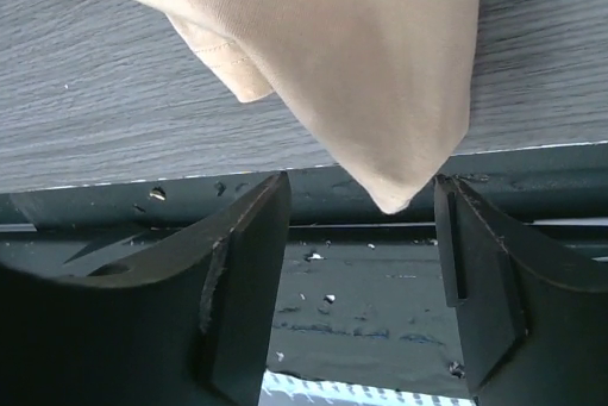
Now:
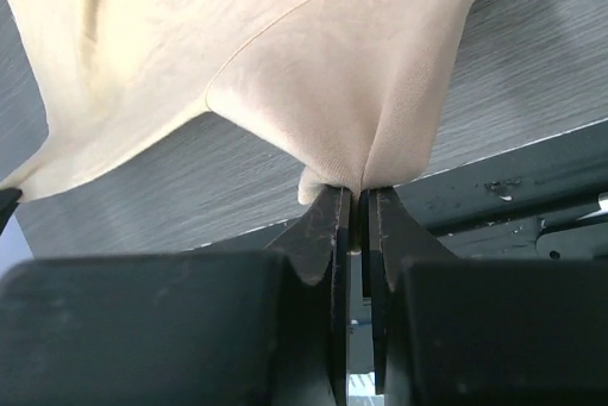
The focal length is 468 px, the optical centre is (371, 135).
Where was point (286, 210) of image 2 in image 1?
[107, 170]
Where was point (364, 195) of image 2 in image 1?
moved
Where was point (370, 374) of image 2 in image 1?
hidden
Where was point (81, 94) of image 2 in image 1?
out of view
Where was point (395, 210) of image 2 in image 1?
on the gripper
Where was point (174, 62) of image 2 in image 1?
out of view
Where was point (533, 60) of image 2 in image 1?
[580, 6]
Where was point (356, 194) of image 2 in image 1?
moved
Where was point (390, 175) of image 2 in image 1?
moved
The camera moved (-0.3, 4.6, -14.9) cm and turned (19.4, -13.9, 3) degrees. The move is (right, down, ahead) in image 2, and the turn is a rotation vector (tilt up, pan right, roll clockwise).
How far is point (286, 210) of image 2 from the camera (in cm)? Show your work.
Same point in image 1: (107, 170)
Lens distortion: small
Without the rotation = (107, 170) rotated by (-19.4, 13.9, -3) degrees = (232, 339)
Shift in y = 339 − 210 = 129 px
Pixels from centre = 339 − 135 = 204 px
Depth = (focal length × move down − pixels from centre × move ahead) ÷ shift = (468 × 4.6 − 204 × (-14.9)) ÷ 129 = (2152.8 − (-3039.6)) ÷ 129 = 5192.4 ÷ 129 = 40.3 cm
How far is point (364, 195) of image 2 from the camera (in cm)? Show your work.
Same point in image 1: it moved, so can't triangulate
Estimated depth ≈ 12.4 cm
